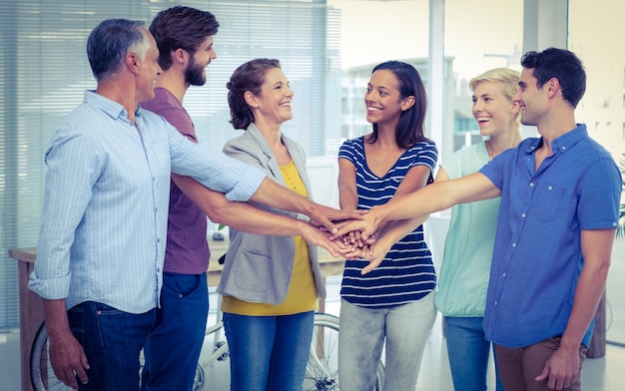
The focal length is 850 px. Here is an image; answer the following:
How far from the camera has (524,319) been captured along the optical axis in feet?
7.34

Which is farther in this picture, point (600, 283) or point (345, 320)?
point (345, 320)

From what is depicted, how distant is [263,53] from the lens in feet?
23.4

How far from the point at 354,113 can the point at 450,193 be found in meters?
5.02

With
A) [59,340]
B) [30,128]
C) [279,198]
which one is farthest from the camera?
[30,128]

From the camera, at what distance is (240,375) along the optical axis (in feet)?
8.64

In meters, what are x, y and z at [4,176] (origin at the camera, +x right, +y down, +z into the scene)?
(-2.30, -0.15, 6.32)

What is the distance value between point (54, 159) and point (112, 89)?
249 mm

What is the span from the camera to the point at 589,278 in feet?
7.02

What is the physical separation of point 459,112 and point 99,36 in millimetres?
5171

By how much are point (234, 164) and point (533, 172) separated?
0.84m

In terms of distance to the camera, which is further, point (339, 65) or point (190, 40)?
point (339, 65)

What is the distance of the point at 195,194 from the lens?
8.20ft

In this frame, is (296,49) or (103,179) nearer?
(103,179)

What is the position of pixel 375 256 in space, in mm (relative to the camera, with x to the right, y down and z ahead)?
(194, 188, 2594)

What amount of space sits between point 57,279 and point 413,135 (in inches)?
50.7

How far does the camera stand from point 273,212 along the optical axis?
261cm

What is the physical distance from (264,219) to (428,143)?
2.10ft

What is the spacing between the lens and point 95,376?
2.08 metres

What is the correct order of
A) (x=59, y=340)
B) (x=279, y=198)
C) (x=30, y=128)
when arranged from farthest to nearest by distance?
(x=30, y=128)
(x=279, y=198)
(x=59, y=340)

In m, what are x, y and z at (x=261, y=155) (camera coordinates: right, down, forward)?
(-0.16, -0.13, 2.69)

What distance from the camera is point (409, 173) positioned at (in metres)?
2.66

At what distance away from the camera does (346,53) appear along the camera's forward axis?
7383 mm
